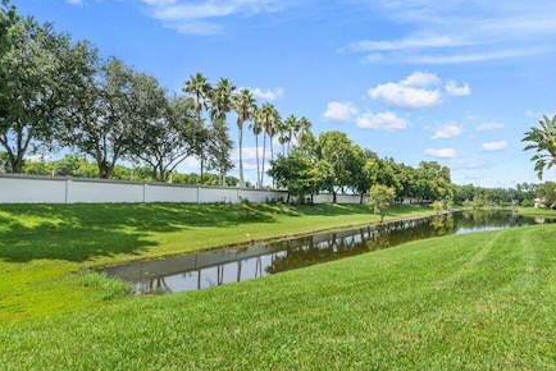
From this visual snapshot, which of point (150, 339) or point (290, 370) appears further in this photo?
point (150, 339)

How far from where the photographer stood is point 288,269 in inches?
507

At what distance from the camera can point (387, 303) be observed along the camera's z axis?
236 inches

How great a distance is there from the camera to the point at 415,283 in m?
7.36

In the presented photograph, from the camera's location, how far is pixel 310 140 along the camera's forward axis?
181 feet

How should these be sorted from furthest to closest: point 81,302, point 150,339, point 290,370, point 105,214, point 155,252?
1. point 105,214
2. point 155,252
3. point 81,302
4. point 150,339
5. point 290,370

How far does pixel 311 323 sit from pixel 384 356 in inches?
55.4

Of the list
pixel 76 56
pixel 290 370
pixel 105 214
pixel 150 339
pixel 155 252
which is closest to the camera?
pixel 290 370

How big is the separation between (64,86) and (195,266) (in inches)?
763

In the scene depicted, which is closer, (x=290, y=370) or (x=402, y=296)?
(x=290, y=370)

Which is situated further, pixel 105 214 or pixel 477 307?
pixel 105 214

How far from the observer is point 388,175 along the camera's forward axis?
210ft

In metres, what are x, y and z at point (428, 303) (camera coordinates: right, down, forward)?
(2.44, 1.91, 5.85)

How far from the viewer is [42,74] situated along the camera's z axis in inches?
807

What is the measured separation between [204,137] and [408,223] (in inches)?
884

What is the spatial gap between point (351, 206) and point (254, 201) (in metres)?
21.3

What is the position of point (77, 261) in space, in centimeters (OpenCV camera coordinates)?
(-609, 233, 1173)

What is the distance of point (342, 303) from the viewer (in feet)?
20.2

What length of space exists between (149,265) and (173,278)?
6.29 feet

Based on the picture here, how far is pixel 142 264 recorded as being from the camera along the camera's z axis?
12.5 meters

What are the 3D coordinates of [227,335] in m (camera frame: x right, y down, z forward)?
(-0.65, 1.98, 4.91)

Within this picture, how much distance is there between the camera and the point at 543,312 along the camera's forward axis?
518cm

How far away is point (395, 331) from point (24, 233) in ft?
52.7
